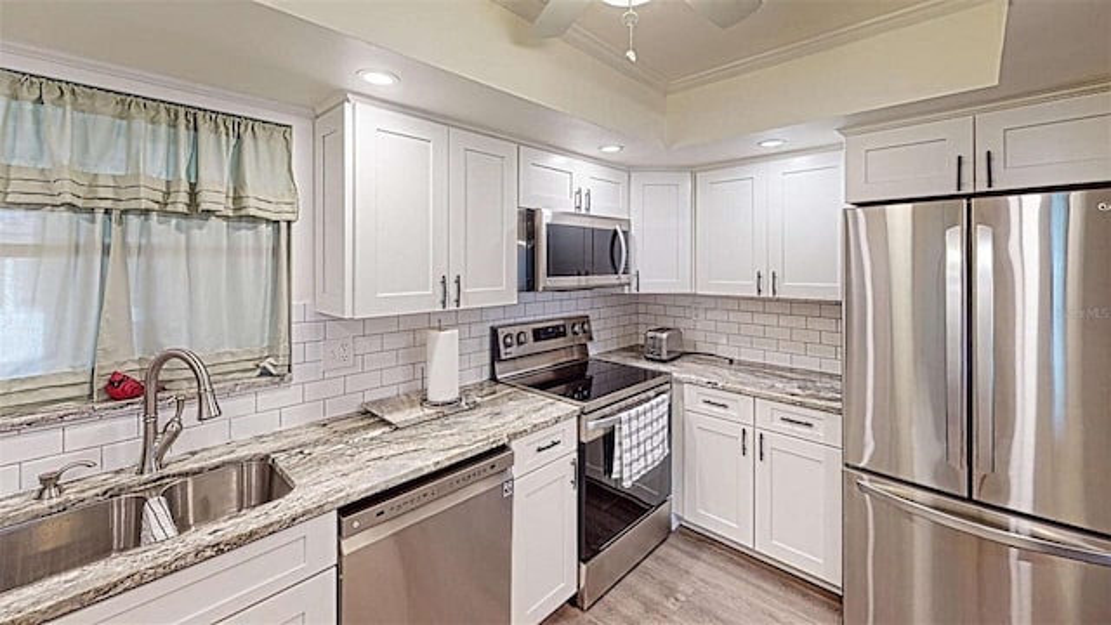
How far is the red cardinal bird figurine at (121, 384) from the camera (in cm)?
167.5
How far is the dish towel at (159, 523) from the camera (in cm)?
153.3
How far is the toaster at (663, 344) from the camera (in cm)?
335.5
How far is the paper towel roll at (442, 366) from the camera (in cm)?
227.7
